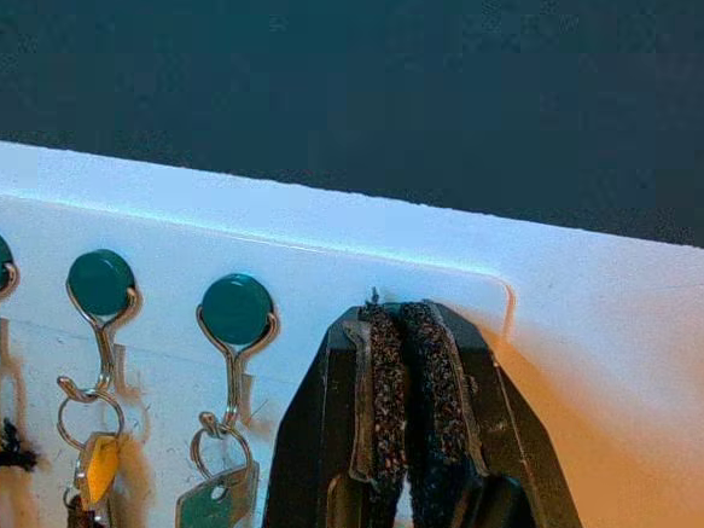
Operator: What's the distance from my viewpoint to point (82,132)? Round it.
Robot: ~13 cm
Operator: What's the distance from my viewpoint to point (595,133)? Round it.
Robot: ~10 cm
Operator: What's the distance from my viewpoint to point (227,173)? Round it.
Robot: ~12 cm
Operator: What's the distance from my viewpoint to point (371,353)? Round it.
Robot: ~8 cm
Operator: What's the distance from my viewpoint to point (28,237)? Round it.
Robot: ~14 cm
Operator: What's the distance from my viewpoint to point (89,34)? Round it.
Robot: ~13 cm
